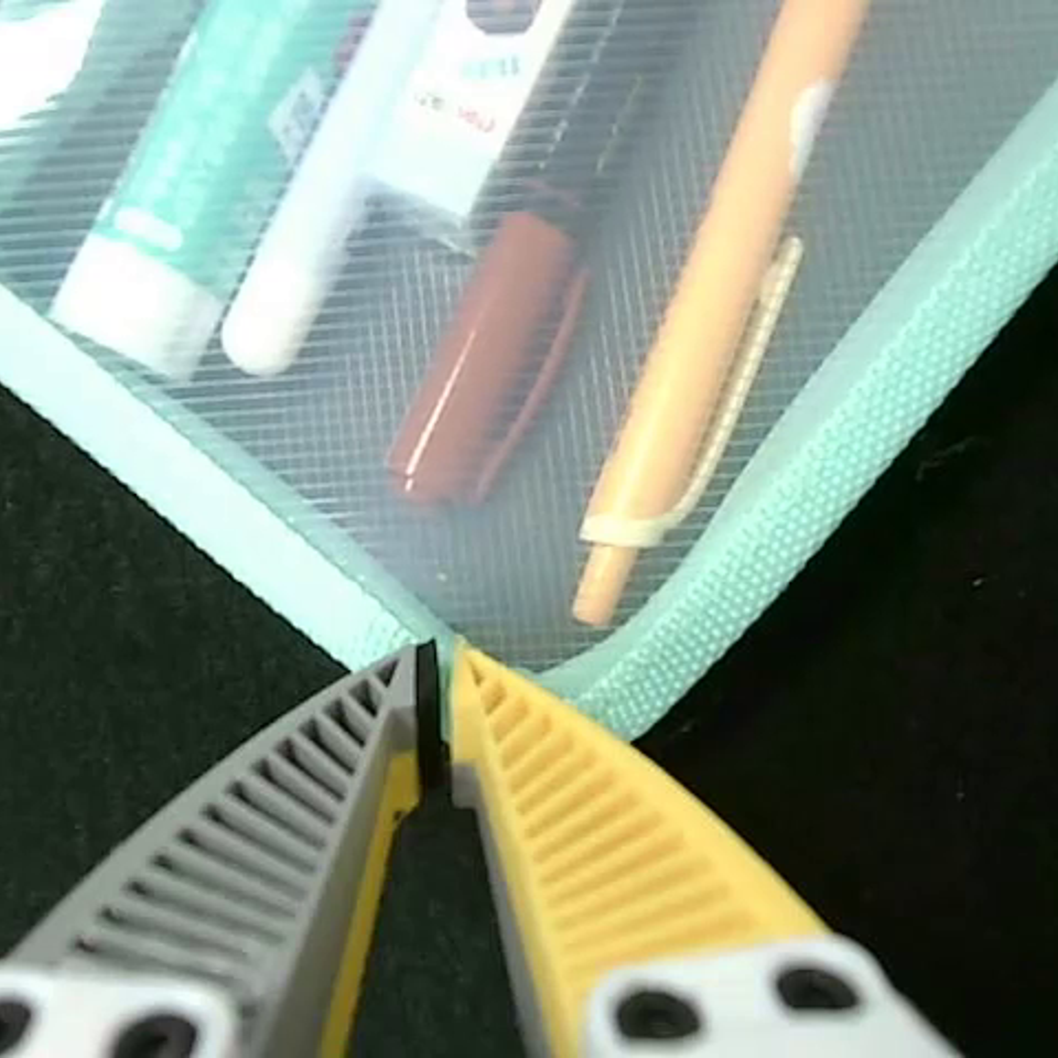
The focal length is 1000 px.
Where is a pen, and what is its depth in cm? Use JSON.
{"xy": [646, 474], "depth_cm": 14.2}
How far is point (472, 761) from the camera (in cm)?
11.1
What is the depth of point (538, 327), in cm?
14.5
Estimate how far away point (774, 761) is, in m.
0.138
